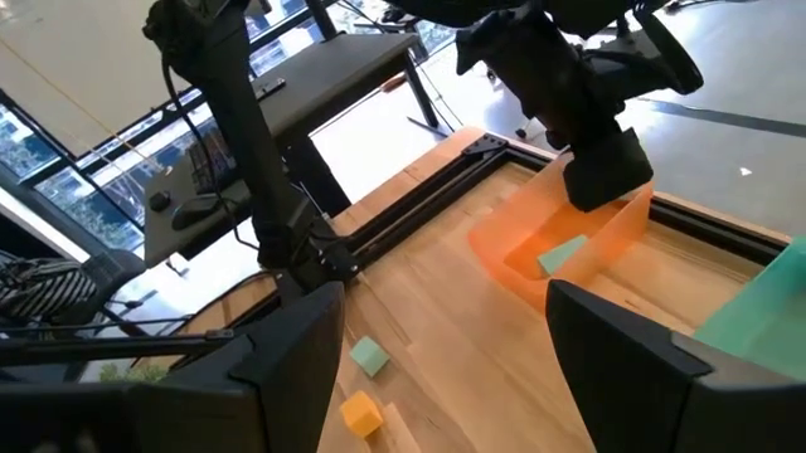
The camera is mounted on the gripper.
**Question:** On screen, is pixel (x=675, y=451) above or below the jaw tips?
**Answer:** below

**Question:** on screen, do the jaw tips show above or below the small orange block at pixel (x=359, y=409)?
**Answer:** above

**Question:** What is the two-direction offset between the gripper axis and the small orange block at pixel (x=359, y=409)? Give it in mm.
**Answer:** left by 64 millimetres; down by 270 millimetres

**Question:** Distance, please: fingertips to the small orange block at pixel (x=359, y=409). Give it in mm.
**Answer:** 363 millimetres

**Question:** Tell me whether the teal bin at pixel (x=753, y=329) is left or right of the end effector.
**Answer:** right

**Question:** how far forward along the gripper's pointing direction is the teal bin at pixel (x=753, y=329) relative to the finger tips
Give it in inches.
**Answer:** 7.9 inches

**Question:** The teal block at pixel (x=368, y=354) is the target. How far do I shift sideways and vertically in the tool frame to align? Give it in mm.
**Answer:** left by 61 millimetres; down by 251 millimetres

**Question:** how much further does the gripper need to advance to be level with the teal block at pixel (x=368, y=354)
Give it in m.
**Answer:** 0.299 metres

